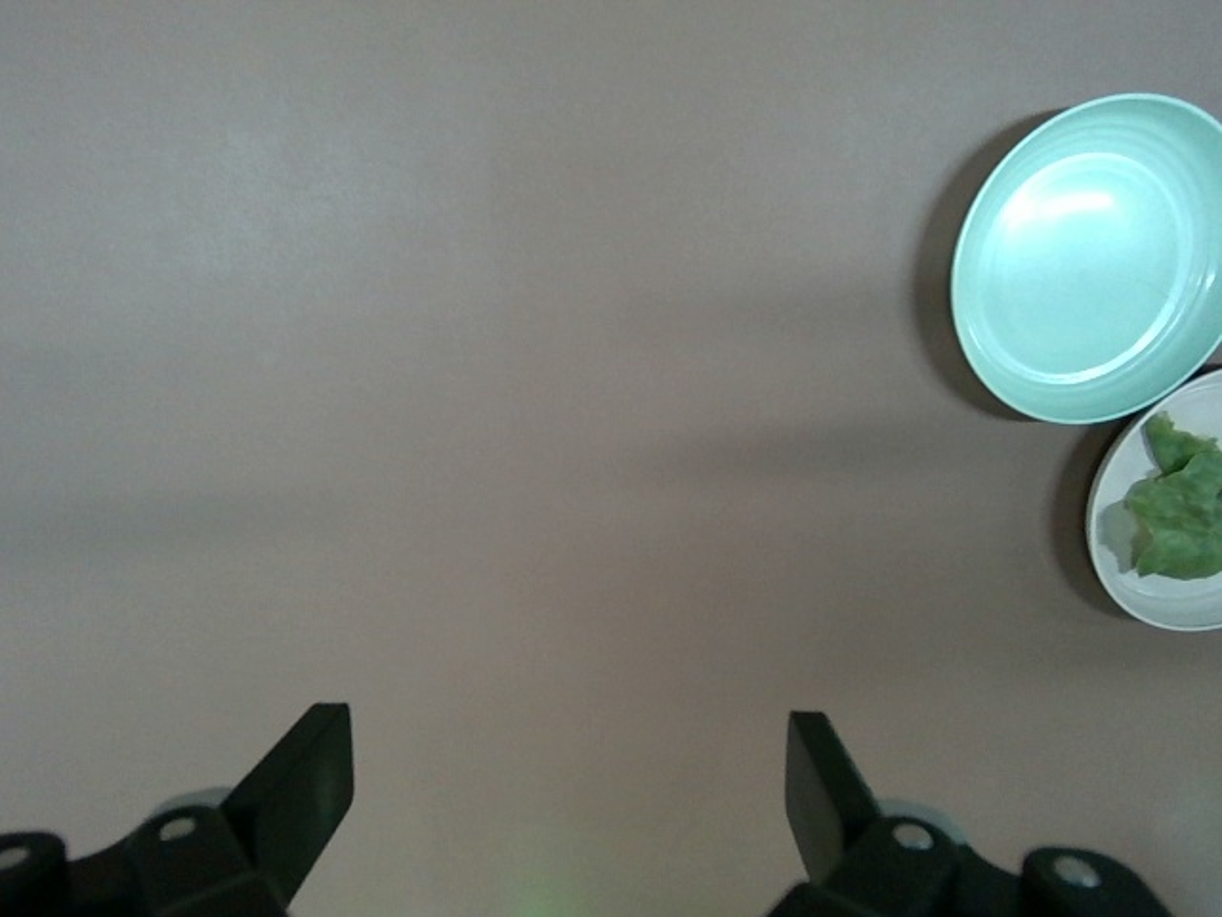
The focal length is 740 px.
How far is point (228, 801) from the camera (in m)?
0.117
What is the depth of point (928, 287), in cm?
47.7
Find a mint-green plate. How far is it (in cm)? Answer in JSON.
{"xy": [1089, 253], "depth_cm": 47.4}
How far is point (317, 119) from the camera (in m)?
0.422
